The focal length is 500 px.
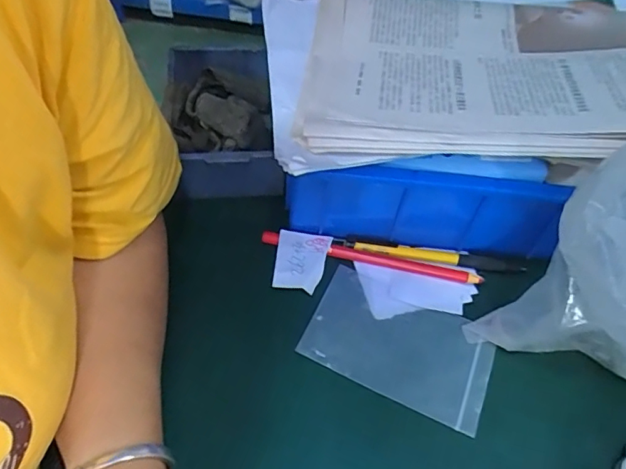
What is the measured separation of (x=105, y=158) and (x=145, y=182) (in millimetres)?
33

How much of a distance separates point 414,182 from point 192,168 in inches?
6.60

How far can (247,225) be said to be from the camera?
39.5cm

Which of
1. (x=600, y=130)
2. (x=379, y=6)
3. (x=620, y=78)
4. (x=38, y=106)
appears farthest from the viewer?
(x=379, y=6)

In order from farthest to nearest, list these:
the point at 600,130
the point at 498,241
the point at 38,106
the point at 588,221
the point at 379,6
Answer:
the point at 379,6
the point at 498,241
the point at 600,130
the point at 588,221
the point at 38,106

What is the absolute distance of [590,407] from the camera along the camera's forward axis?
1.063ft

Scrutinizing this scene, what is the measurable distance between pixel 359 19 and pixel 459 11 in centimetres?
9.3

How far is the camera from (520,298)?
34.2cm

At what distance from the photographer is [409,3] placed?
449 millimetres

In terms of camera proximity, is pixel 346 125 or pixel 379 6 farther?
pixel 379 6

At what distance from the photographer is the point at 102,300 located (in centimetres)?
26.9

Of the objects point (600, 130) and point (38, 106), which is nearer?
point (38, 106)

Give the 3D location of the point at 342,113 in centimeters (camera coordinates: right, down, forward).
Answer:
(1.9, -7.9, 32.6)

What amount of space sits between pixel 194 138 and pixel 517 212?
24.3cm

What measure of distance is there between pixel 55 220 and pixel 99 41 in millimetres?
78

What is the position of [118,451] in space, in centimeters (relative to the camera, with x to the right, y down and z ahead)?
(-8.7, 9.7, 22.3)

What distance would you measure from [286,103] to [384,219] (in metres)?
0.117

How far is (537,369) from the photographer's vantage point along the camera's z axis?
341 millimetres

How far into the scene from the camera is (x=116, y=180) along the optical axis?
23.9 cm

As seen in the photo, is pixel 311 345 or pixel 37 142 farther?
pixel 311 345

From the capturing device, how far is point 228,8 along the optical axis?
2.176 metres

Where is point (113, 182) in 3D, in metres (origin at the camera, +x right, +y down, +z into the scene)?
(-0.095, -0.025, 0.238)

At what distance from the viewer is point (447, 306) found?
1.181 feet
